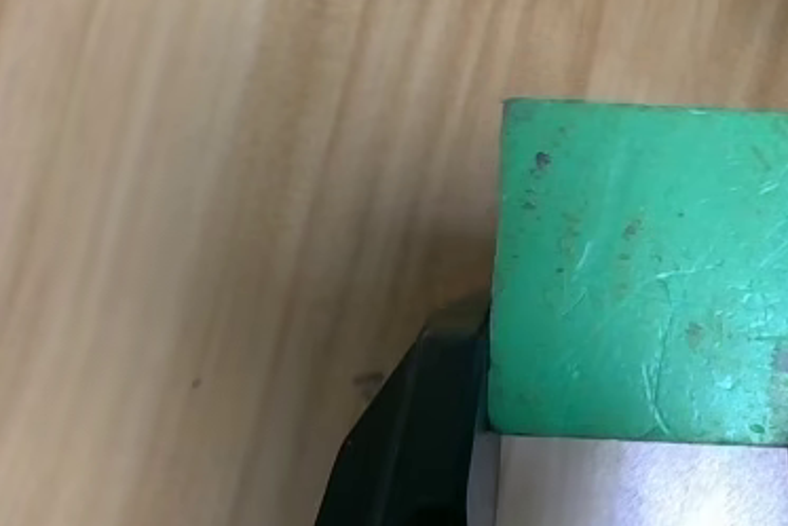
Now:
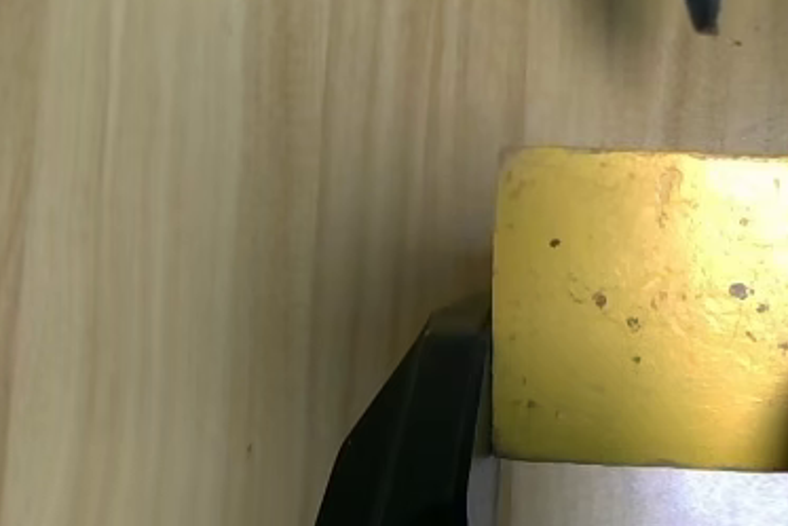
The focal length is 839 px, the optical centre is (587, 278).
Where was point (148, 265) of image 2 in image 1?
[120, 148]
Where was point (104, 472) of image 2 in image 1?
[12, 381]
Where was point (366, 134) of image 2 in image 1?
[407, 51]
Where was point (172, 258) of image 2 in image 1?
[150, 146]
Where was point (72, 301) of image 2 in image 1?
[19, 171]
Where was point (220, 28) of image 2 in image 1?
out of view
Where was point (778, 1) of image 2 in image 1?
out of view
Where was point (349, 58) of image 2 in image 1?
out of view
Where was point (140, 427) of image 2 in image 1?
[68, 336]
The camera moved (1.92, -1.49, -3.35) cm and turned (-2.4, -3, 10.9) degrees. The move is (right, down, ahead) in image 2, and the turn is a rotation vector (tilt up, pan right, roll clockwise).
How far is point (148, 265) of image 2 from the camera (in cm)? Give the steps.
Same point in image 1: (120, 148)
Lens distortion: small
Corrected for the turn = (120, 148) rotated by (2.4, 3, -10.9) degrees = (155, 201)
Disparity in y = 201 - 265 = -64 px
Pixels from centre = 201 - 278 = -77 px
Depth = (focal length * move down - pixels from centre * move ahead) / disparity = (839 * (-1.49) - (-77) * (-3.35)) / (-64) = (-1250.11 - 257.95) / (-64) = -1508.06 / (-64) = 23.6 cm
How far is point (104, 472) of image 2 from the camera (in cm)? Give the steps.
Same point in image 1: (12, 381)
Lens distortion: small
Corrected for the turn = (12, 381) rotated by (2.4, 3, -10.9) degrees = (103, 441)
Disparity in y = 441 - 472 = -31 px
Pixels from centre = 441 - 278 = 163 px
Depth = (focal length * move down - pixels from centre * move ahead) / disparity = (839 * (-1.49) - 163 * (-3.35)) / (-31) = (-1250.11 - (-546.05)) / (-31) = -704.06 / (-31) = 22.7 cm
